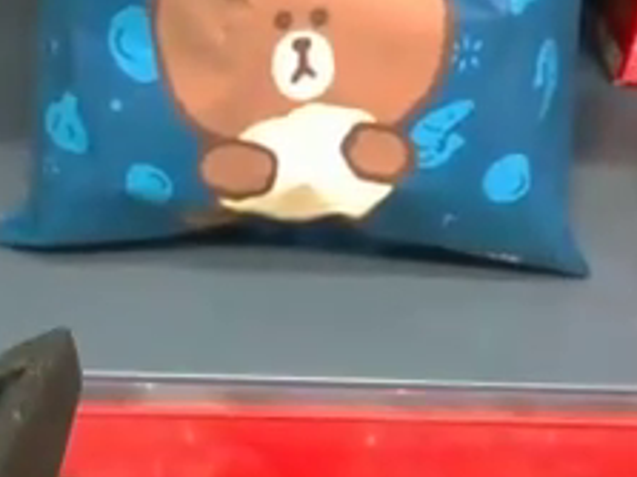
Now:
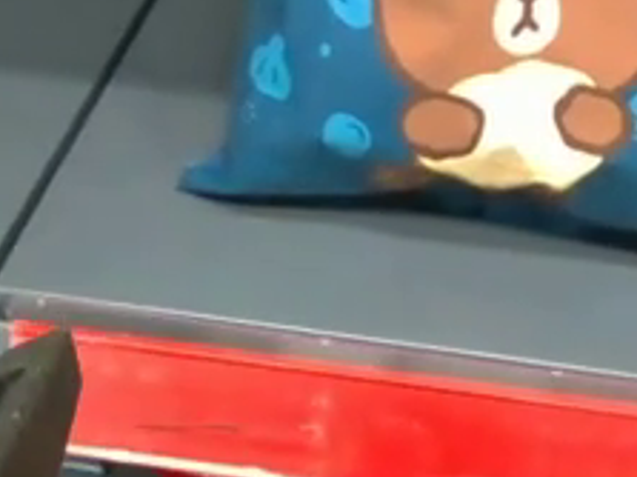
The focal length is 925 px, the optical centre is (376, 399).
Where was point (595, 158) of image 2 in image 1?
[385, 187]
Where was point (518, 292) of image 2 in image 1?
[332, 315]
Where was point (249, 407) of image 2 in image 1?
[84, 455]
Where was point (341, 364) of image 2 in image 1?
[169, 404]
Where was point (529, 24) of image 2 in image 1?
[306, 71]
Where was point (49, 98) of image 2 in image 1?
out of view
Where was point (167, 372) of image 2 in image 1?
hidden
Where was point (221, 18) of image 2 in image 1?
[18, 60]
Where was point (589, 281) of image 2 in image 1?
[398, 296]
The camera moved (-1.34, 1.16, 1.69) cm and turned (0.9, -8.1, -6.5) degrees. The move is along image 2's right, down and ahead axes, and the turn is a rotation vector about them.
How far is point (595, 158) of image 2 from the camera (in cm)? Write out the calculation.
In image 1: (385, 187)
Lens distortion: small
Without the rotation = (385, 187) rotated by (-0.9, 8.1, 6.5) degrees = (540, 209)
Parallax in x = 540 - 595 = -55 px
Pixels from centre = 540 - 376 = 164 px
Depth = (focal length × move right - pixels from centre × move ahead) / parallax = (925 × (-1.34) - 164 × 1.69) / (-55) = (-1239.5 - 277.16) / (-55) = -1516.66 / (-55) = 27.6 cm
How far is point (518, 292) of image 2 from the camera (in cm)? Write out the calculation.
In image 1: (332, 315)
Lens distortion: small
Without the rotation = (332, 315) rotated by (-0.9, 8.1, 6.5) degrees = (472, 332)
Parallax in x = 472 - 518 = -46 px
Pixels from centre = 472 - 376 = 96 px
Depth = (focal length × move right - pixels from centre × move ahead) / parallax = (925 × (-1.34) - 96 × 1.69) / (-46) = (-1239.5 - 162.24) / (-46) = -1401.74 / (-46) = 30.5 cm
